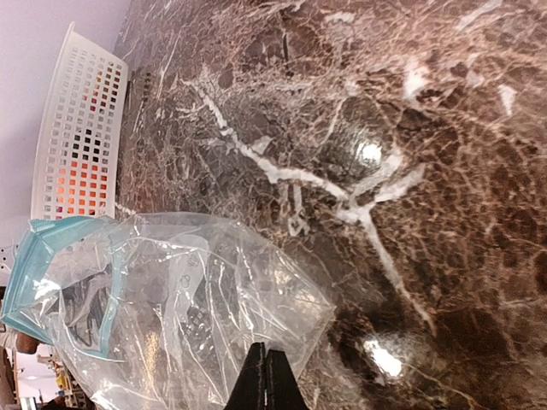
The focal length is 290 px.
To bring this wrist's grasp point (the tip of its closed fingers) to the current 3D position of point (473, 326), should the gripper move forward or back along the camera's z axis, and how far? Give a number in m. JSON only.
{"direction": "back", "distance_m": 0.031}

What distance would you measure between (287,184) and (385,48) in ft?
0.22

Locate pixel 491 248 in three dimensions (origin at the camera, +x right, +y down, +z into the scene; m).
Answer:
(0.061, 0.011, 0.062)

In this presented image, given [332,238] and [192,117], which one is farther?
[192,117]

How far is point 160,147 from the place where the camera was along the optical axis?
231 millimetres

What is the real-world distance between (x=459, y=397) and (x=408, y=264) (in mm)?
46

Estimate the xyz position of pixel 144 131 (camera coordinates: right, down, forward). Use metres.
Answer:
(-0.122, -0.074, 0.272)

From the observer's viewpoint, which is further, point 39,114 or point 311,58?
point 39,114

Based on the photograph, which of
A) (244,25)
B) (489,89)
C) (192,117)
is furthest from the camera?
(192,117)

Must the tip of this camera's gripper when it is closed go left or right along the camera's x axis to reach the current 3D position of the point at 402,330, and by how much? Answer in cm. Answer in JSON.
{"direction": "right", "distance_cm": 4.2}

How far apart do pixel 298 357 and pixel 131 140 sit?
298 mm

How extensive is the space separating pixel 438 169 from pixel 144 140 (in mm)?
265

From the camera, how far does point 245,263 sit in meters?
0.13

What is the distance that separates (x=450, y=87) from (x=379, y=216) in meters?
0.05

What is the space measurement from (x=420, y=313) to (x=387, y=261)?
0.064 feet

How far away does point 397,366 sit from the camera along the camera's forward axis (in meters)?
0.08

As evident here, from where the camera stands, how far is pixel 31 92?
20.53 inches

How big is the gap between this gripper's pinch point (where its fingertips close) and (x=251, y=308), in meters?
0.03

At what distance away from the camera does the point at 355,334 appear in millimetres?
91

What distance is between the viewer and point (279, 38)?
5.10 inches

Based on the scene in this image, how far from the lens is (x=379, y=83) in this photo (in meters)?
0.09

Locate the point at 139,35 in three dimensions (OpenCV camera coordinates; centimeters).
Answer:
(-19.2, -25.9, 36.6)

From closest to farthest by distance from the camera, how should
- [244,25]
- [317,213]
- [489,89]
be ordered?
1. [489,89]
2. [317,213]
3. [244,25]

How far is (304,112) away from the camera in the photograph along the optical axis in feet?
0.38

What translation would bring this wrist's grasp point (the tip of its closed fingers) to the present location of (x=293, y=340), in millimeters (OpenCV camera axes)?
(11, 3, 16)

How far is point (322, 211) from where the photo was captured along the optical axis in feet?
0.35

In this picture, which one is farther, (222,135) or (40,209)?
(40,209)
